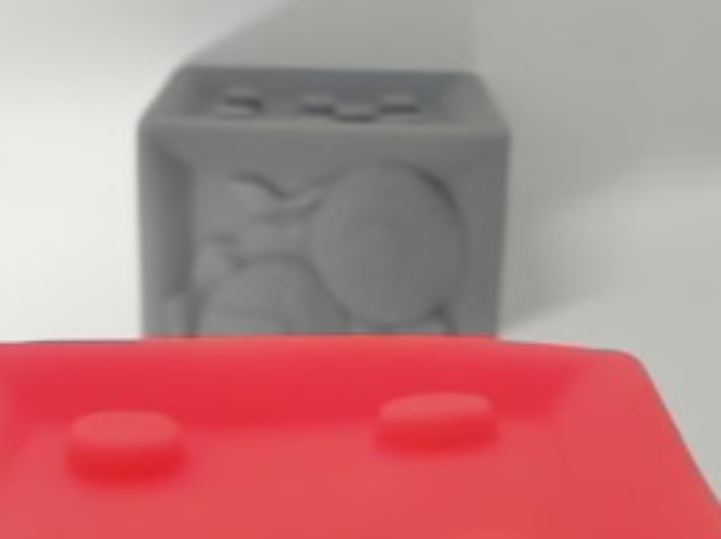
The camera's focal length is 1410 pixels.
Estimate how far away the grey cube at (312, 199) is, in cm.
20.6
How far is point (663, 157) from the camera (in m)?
0.253
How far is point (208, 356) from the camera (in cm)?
9.9
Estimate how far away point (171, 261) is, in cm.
20.9
